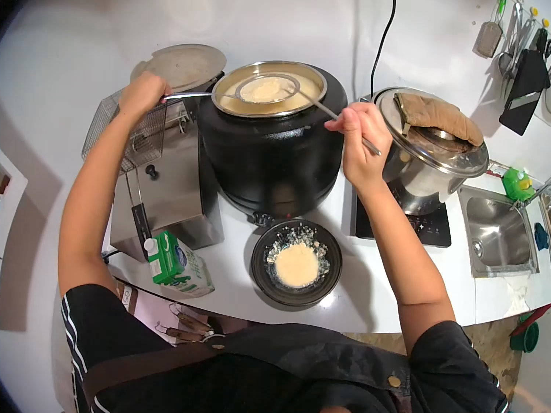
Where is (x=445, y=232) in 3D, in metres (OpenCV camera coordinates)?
(0.443, 0.069, 0.463)

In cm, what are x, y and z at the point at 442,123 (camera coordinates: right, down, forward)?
(33.1, -17.2, 33.6)

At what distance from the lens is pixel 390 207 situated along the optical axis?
27.0 cm

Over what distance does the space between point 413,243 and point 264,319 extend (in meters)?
0.388

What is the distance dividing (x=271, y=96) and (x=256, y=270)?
1.155 feet

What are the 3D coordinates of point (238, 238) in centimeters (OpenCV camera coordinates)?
(-9.9, 8.4, 58.0)

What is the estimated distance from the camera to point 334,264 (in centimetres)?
47.3

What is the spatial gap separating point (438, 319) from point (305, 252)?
13.76 inches

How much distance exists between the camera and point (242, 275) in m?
0.531

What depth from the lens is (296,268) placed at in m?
0.507

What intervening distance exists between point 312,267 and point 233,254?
19.9 cm

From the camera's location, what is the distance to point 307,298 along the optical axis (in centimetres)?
43.9

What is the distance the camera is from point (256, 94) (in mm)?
370

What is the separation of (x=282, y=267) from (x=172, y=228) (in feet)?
0.939

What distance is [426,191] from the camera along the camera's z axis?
0.406m

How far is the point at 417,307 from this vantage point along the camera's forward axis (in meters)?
0.244

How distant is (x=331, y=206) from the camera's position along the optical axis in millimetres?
606
